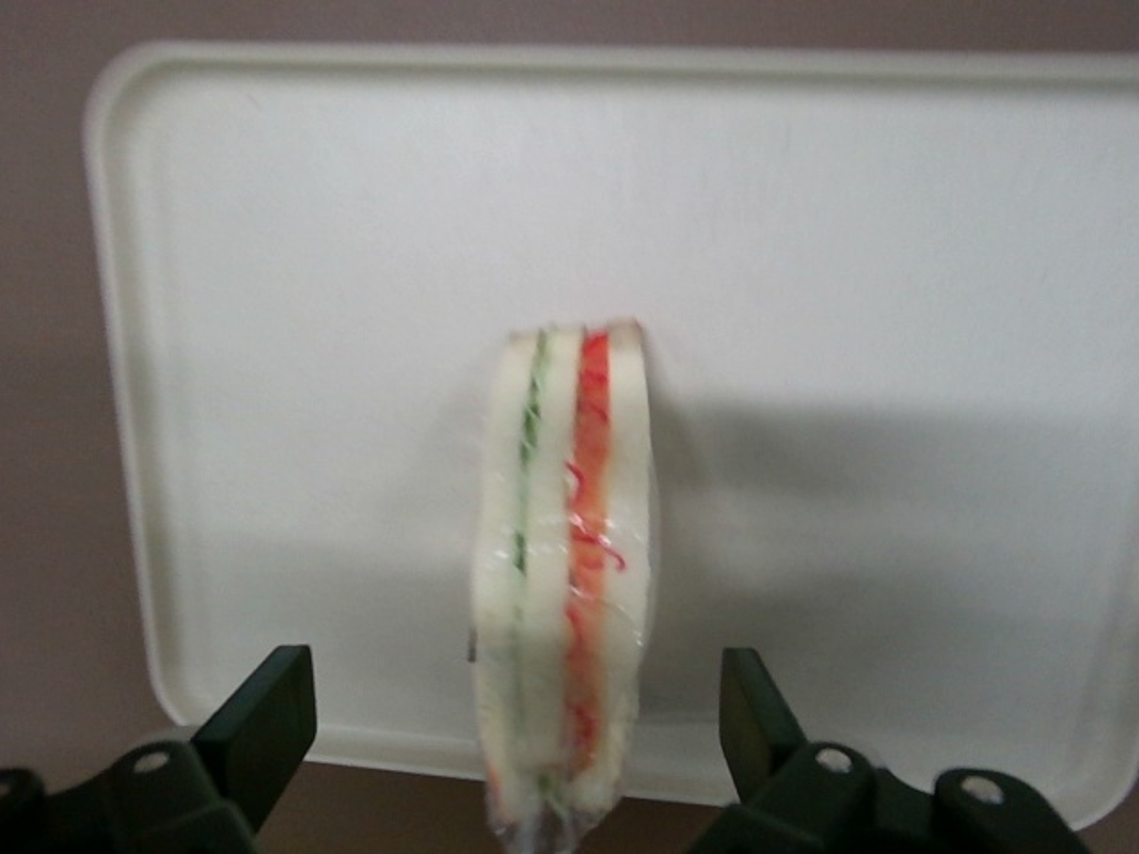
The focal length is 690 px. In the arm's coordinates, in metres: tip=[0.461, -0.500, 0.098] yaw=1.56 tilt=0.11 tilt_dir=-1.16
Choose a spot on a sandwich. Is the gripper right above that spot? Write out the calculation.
Sandwich: pixel (566, 588)
Spot straight below the gripper: (532, 627)
Gap right in the image ~ 0.009 m
Gap up in the image ~ 0.010 m
Image right, in the arm's axes = (cos(yaw), sin(yaw)) = (cos(1.56), sin(1.56)) = (0.011, 1.000)
Image up, in the arm's axes = (-sin(yaw), cos(yaw)) = (-1.000, 0.011)
Move = gap right * image right + gap up * image up = 0.009 * (0.011, 1.000) + 0.010 * (-1.000, 0.011) = (-0.010, 0.009) m
New position = tip + move = (0.461, -0.500) + (-0.010, 0.009) = (0.451, -0.491) m
Distance to move = sqrt((-0.010)**2 + 0.009**2) = 0.013 m
Lined up (within 0.02 m)? 0.013 < 0.02, so yes
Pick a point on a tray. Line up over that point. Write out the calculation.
Tray: pixel (926, 267)
Spot straight below the gripper: (532, 627)
Gap right in the image ~ 0.119 m
Gap up in the image ~ 0.091 m
Image right, in the arm's axes = (cos(yaw), sin(yaw)) = (cos(1.56), sin(1.56)) = (0.011, 1.000)
Image up, in the arm's axes = (-sin(yaw), cos(yaw)) = (-1.000, 0.011)
Move = gap right * image right + gap up * image up = 0.119 * (0.011, 1.000) + 0.091 * (-1.000, 0.011) = (-0.090, 0.120) m
New position = tip + move = (0.461, -0.500) + (-0.090, 0.120) = (0.371, -0.380) m
Distance to move = sqrt((-0.090)**2 + 0.120**2) = 0.150 m
Lined up before the move (within 0.02 m)? 0.150 >= 0.02, so no
